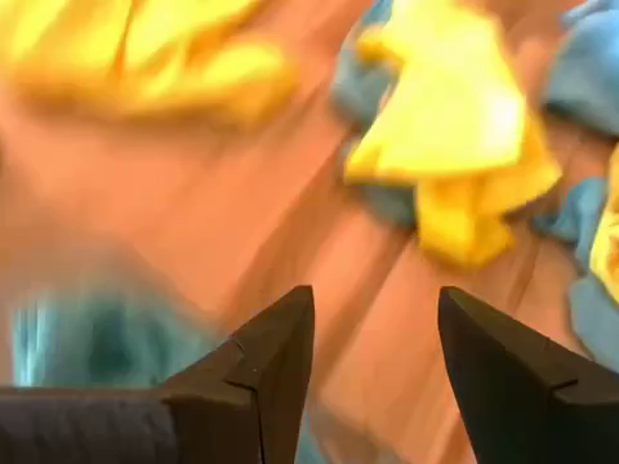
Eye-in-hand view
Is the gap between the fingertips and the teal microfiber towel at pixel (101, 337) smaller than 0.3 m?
yep
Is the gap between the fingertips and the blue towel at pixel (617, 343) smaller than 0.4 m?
yep
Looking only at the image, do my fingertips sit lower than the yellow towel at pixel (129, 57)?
yep
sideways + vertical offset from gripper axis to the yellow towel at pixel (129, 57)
left by 0.161 m / up by 0.074 m
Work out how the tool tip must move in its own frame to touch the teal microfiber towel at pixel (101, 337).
left by 0.155 m / down by 0.086 m / forward by 0.115 m
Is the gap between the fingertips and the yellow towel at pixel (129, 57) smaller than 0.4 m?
yep
